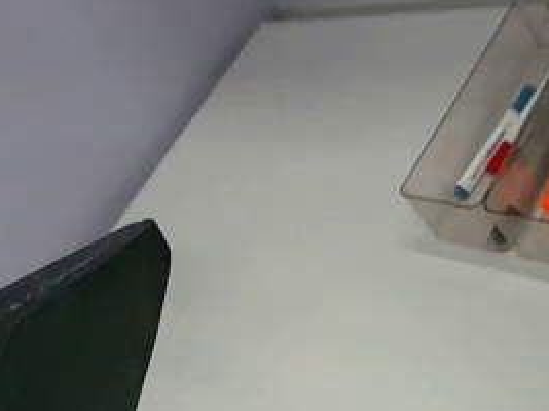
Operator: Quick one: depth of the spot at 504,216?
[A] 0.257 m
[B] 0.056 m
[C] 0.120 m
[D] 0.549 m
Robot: D
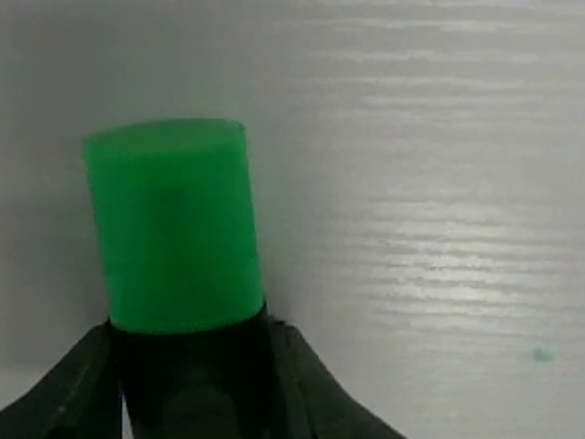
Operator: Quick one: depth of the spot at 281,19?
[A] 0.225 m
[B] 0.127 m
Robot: B
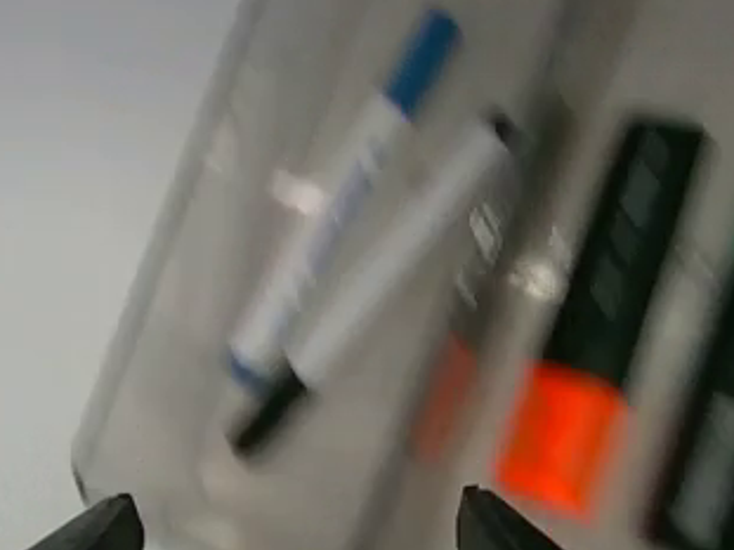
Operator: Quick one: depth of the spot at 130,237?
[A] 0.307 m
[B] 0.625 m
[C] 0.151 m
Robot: A
